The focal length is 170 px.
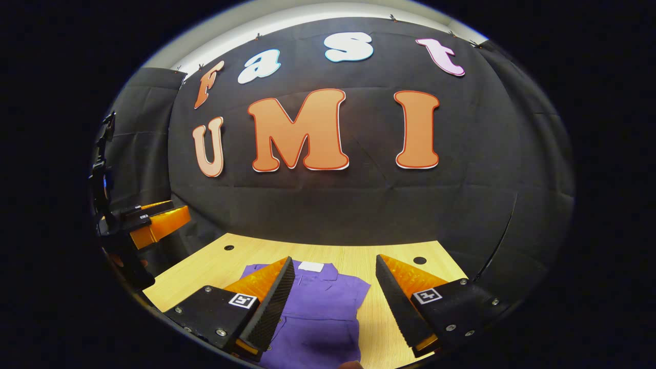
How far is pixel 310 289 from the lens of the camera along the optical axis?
0.38 meters

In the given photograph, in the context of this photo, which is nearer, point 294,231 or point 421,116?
point 421,116

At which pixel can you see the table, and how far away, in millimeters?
(204, 261), 474 millimeters

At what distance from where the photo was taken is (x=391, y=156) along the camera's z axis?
0.49 m

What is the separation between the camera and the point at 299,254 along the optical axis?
0.63 m

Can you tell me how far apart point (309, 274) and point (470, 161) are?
2.377ft

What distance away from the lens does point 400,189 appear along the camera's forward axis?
539mm

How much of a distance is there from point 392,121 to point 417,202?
1.110ft

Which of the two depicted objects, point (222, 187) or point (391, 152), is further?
point (222, 187)

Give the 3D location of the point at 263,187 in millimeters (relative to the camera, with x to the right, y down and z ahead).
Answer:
(-261, -10, 619)

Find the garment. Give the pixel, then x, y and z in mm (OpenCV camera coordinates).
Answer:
[318, 312], at (-27, 328, 288)

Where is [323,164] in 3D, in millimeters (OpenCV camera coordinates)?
(-19, -93, 533)

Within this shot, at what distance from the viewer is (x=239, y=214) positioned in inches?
27.61

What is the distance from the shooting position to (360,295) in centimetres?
35.7

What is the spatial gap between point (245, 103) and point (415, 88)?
602mm

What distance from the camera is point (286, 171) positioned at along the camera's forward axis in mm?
571

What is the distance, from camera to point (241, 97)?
0.48 meters

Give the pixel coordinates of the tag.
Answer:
[310,265]

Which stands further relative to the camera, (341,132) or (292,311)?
(341,132)

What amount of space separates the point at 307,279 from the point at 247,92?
774 mm
